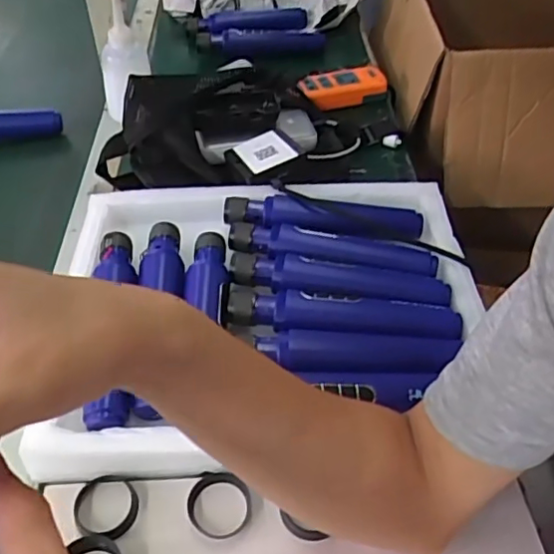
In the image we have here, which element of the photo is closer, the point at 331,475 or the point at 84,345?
the point at 84,345

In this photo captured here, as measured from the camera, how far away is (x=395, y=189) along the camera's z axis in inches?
23.51

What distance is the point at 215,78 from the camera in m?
0.70

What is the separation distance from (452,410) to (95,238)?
38.6 cm

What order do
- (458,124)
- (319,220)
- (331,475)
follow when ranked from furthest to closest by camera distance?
(458,124), (319,220), (331,475)

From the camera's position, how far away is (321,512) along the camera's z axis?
1.038ft

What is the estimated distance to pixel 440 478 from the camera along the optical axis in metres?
0.34

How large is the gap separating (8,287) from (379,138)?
599 millimetres

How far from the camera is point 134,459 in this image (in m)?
0.41

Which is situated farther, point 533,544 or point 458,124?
point 458,124

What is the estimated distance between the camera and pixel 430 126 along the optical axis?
0.79 m

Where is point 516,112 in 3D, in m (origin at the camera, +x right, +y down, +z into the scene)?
(0.297, -0.204, 0.728)

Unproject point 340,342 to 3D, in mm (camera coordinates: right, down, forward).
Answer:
(50, 51, 463)

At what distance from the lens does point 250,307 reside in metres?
0.49

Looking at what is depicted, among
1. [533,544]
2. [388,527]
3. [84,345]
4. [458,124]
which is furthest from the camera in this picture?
[458,124]

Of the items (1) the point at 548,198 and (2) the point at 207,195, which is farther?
(1) the point at 548,198

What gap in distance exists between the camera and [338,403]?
1.103 ft

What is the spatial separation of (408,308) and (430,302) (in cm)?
2.3

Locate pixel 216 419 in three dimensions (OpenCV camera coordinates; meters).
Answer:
(-0.028, 0.067, 0.274)

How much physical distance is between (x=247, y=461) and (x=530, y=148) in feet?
2.01

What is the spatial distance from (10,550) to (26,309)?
7.5 centimetres

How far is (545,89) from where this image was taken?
28.38 inches

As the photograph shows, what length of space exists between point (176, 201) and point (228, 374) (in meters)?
0.35
